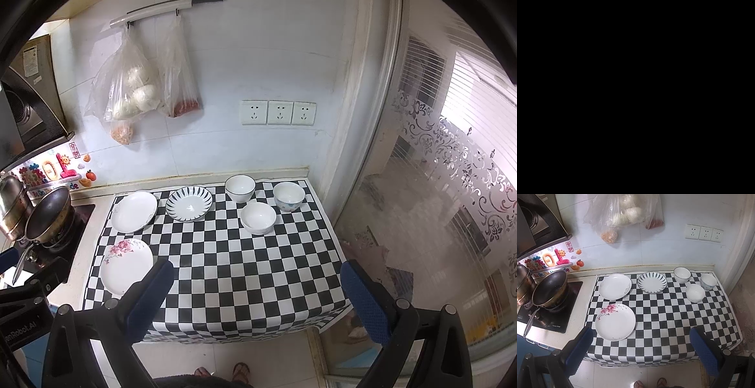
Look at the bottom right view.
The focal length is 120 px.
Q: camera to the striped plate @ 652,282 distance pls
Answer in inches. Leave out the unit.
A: 29.4
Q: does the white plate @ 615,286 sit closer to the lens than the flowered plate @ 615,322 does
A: Nope
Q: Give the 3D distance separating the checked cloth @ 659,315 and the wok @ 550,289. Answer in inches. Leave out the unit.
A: 34.1
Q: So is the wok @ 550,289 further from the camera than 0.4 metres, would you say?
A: Yep
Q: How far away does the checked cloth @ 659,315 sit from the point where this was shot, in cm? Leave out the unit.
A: 59.7
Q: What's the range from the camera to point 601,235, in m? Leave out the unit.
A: 0.630
